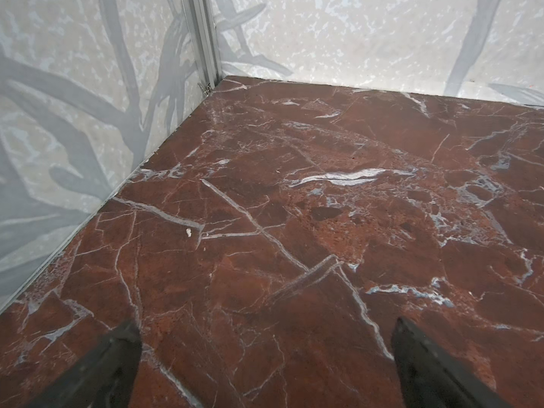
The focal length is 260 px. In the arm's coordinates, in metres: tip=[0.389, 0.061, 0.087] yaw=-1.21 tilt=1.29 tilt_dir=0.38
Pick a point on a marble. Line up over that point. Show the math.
Marble: pixel (324, 211)
Where the gripper would land: (272, 388)
Error right in the image: about 0.050 m
Error up in the image: about 0.121 m
Image right, in the arm's axes = (cos(yaw), sin(yaw)) = (cos(-1.21), sin(-1.21)) = (0.353, -0.936)
Image up, in the arm's axes = (-sin(yaw), cos(yaw)) = (0.936, 0.353)
Move = error right * image right + error up * image up = 0.050 * (0.353, -0.936) + 0.121 * (0.936, 0.353) = (0.131, -0.004) m
New position = tip + move = (0.389, 0.061) + (0.131, -0.004) = (0.520, 0.057) m
Length of the move = sqrt(0.131^2 + (-0.004)^2) = 0.131 m
Lined up to begin with (within 0.02 m)? 0.131 >= 0.02, so no
